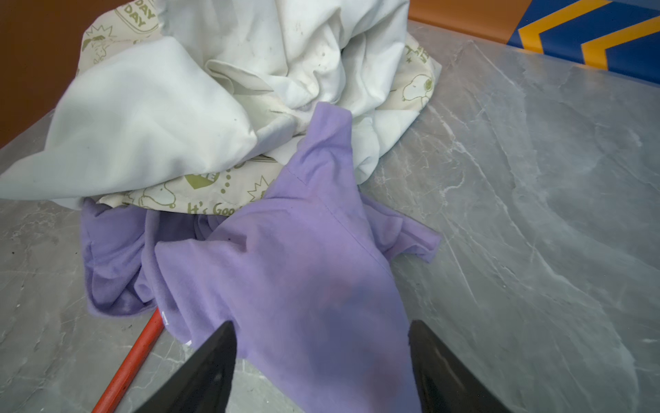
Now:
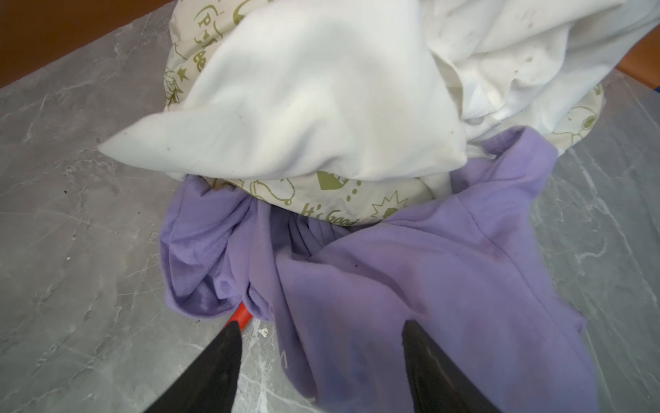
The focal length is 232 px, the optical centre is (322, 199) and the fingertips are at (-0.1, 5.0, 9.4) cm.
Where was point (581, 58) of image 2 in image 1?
[380, 42]
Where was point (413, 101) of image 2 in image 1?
[197, 106]
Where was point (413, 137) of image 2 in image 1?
[215, 130]
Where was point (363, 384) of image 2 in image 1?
[227, 321]
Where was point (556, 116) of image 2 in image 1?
[382, 87]
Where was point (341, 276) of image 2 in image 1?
[196, 244]
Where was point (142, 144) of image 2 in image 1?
[15, 182]
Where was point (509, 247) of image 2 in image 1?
[319, 190]
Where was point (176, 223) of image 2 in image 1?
[93, 247]
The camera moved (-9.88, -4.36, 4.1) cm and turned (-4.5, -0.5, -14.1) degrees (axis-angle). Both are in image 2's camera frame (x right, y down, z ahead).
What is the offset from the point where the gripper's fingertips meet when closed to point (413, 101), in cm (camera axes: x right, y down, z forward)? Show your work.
In image 1: (197, 106)
Lens distortion: small
Without the rotation = (197, 106) rotated by (4.5, 0.5, 14.1) degrees = (224, 56)
Parallax in x = 224 - 413 = -189 px
Pixels from centre = 224 - 322 = -98 px
Depth = (focal length × move right - pixels from centre × move ahead) / parallax = (232 × (-9.88) - (-98) × 4.1) / (-189) = (-2292.16 - (-401.8)) / (-189) = -1890.36 / (-189) = 10.0 cm
Right of the camera ≈ 3.9 cm
Down from the camera ≈ -4.0 cm
Offset = (right, down, depth) - fingertips = (3.9, -4.0, 10.0) - (-0.1, 5.0, 9.4) = (4.0, -9.0, 0.6) cm
Would closing now pinch that exact spot? no
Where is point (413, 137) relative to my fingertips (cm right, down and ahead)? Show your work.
In image 1: (215, 130)
Lens distortion: small
Without the rotation = (215, 130) rotated by (4.5, 0.5, 14.1) degrees = (237, 85)
Parallax in x = 237 - 413 = -176 px
Pixels from centre = 237 - 322 = -85 px
Depth = (focal length × move right - pixels from centre × move ahead) / parallax = (232 × (-9.88) - (-85) × 4.1) / (-176) = (-2292.16 - (-348.5)) / (-176) = -1943.66 / (-176) = 11.0 cm
Right of the camera = (x - centre x) × depth / focal length = (413 - 322) × 11.0 / 232 = 4.3 cm
Down from the camera = (y - centre y) × depth / focal length = (137 - 199) × 11.0 / 232 = -2.9 cm
Offset = (right, down, depth) - fingertips = (4.3, -2.9, 11.0) - (-0.1, 5.0, 9.4) = (4.4, -7.9, 1.6) cm
Would closing now pinch that exact spot? no
